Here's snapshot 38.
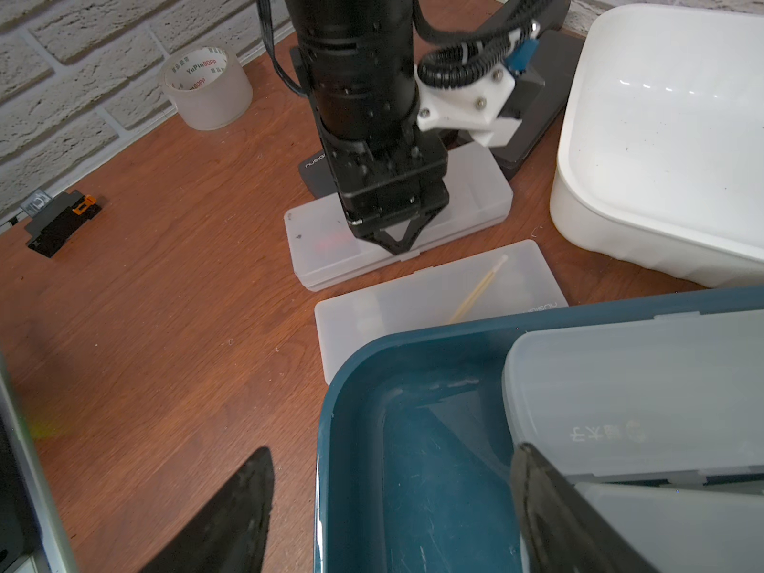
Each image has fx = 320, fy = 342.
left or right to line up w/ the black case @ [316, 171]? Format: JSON {"answer": "left"}
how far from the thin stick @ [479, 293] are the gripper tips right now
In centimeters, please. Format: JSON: {"answer_cm": 19.4}
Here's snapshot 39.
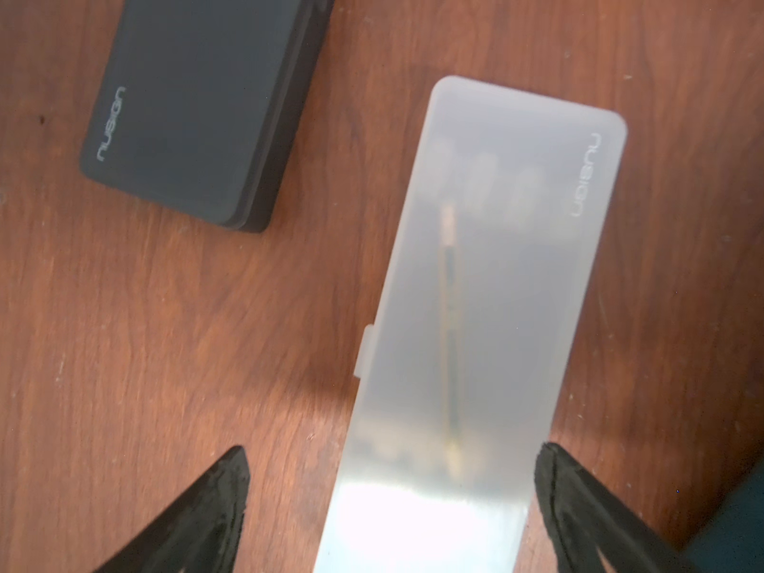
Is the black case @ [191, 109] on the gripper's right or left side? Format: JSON {"answer": "left"}
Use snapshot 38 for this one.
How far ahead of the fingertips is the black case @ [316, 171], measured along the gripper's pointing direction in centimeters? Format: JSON {"answer_cm": 29.2}
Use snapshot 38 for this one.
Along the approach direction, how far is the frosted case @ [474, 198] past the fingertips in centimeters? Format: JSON {"answer_cm": 23.3}
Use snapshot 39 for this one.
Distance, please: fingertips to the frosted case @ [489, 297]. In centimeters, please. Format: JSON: {"answer_cm": 6.1}
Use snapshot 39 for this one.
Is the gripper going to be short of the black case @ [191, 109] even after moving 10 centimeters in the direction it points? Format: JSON {"answer": false}
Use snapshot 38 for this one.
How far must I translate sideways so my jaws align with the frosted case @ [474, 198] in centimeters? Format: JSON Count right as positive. {"right_cm": 7.0}
